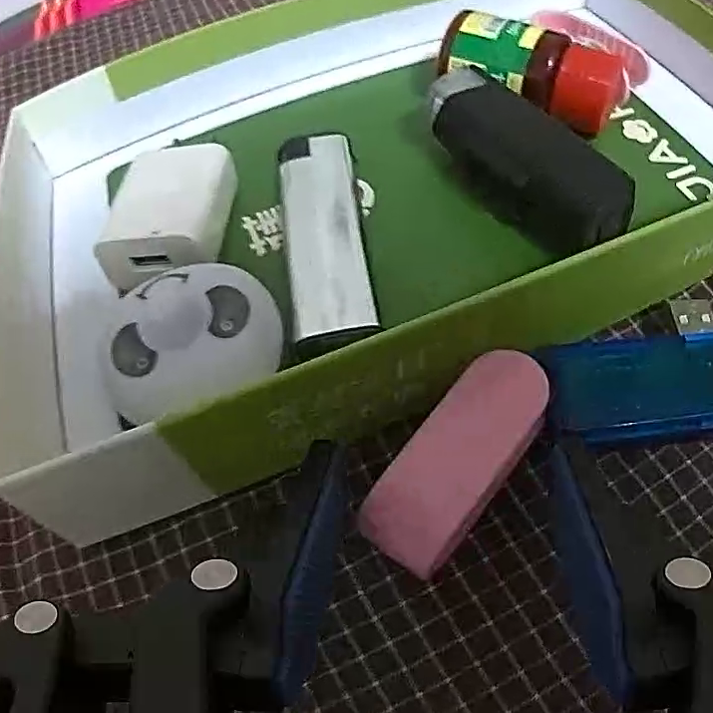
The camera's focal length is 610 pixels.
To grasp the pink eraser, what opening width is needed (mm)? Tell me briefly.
19 mm wide.
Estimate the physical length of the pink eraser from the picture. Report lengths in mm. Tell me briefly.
48 mm.
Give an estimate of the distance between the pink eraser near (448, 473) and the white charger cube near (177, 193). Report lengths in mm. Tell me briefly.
Estimated: 103 mm.
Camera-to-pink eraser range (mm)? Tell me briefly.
Roughly 112 mm from the viewpoint.
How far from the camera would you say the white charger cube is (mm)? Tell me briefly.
Maybe 153 mm.
